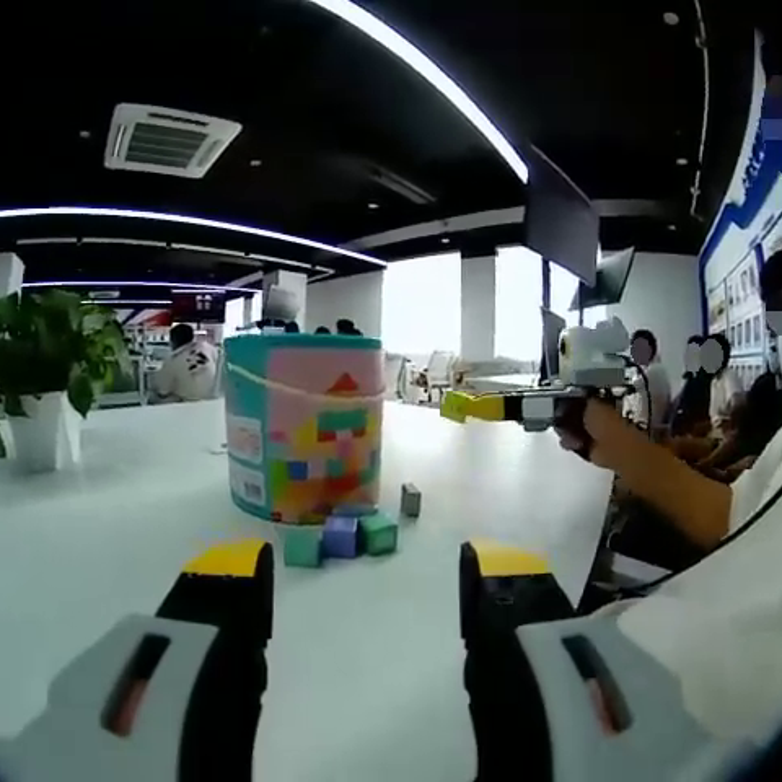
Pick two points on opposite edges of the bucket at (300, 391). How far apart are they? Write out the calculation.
Actual size ≈ 17.1 cm
Edge pixels: (227, 429), (380, 429)
Size in the image = 380 − 227 = 153 px
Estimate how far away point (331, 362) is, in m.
0.334
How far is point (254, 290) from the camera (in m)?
6.047
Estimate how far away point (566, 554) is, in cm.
27.3
